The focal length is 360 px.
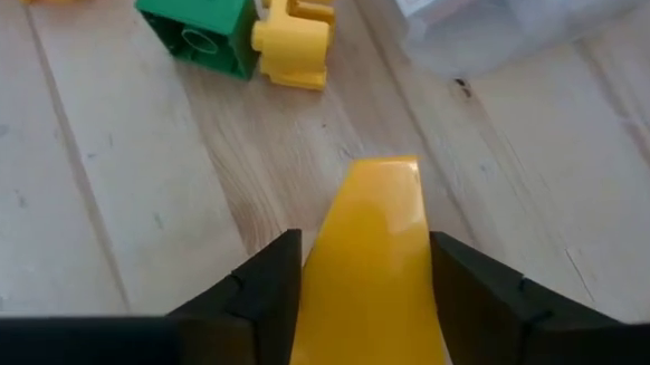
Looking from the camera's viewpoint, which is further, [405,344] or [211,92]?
[211,92]

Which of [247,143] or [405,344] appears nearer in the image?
[405,344]

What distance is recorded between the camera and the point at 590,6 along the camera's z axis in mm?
132

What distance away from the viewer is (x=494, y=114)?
0.14m

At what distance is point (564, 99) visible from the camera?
14.4 centimetres

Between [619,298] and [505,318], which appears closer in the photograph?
[505,318]

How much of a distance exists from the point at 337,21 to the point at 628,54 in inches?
4.80

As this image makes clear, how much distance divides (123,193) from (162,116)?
3.2 centimetres

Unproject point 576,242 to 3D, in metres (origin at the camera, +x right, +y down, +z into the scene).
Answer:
(0.095, 0.023, 0.134)

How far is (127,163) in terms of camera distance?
0.14 meters

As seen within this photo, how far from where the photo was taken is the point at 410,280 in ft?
0.33

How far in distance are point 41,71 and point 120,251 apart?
0.08m

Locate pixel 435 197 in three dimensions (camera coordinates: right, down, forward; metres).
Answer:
(0.041, 0.005, 0.136)

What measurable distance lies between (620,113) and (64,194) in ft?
0.71

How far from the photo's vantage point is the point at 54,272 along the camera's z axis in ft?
0.42

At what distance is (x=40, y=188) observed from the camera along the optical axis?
0.13 metres

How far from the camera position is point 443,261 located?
90 millimetres

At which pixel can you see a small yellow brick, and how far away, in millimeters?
(293, 31), 112 millimeters

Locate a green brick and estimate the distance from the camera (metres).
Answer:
(198, 19), 0.112 metres
